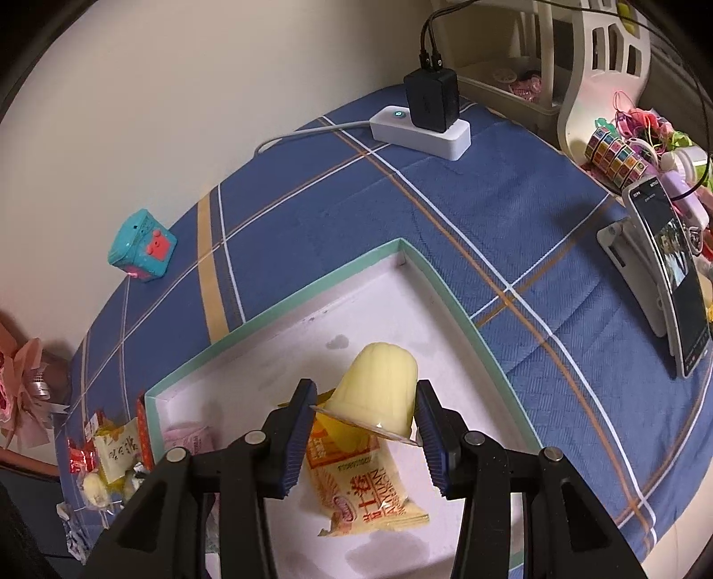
How far apart, point to point, are the tray at (441, 285) and the orange-yellow packet at (370, 486)?
About 12.9 cm.
Verify: the pale yellow jelly cup at (379, 392) has smaller depth from the camera than the tray at (441, 285). (Y/N)
Y.
Give me the range from the camera to the white power strip at (420, 140).
About 25.3 cm.
